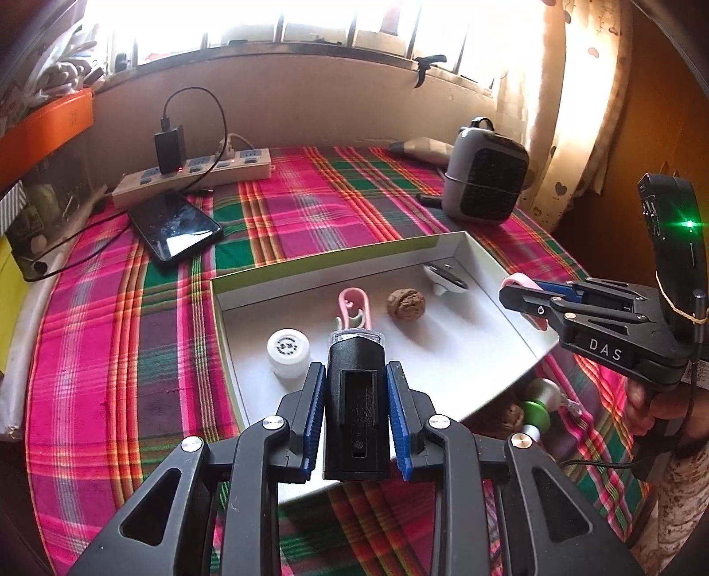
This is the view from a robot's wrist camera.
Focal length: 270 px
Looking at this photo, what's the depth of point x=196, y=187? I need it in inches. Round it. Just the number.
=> 12
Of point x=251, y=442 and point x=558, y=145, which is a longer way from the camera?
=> point x=558, y=145
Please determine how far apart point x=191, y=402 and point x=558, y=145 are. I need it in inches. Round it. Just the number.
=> 41
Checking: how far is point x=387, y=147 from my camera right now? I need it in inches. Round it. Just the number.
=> 21
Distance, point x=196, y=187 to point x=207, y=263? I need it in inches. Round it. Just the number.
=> 7
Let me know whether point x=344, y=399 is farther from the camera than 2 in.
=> yes
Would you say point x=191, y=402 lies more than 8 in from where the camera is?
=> no
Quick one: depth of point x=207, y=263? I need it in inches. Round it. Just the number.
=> 9
